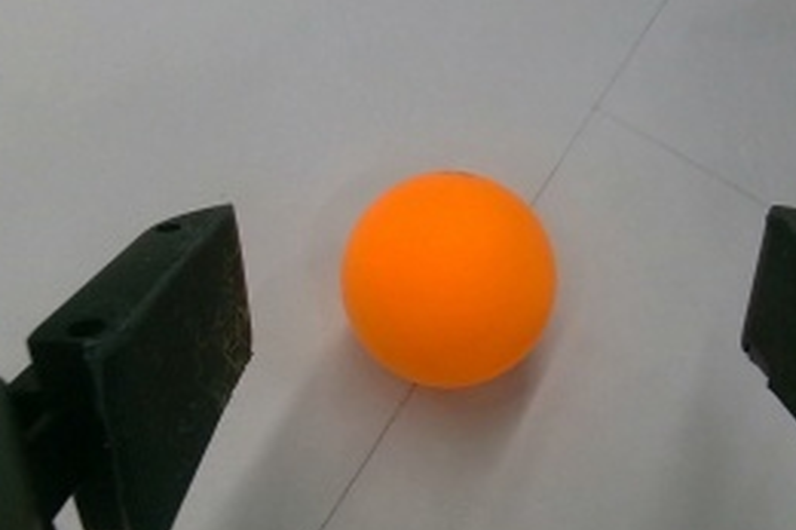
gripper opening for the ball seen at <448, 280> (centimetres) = 3.7
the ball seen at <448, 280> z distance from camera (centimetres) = 10.7
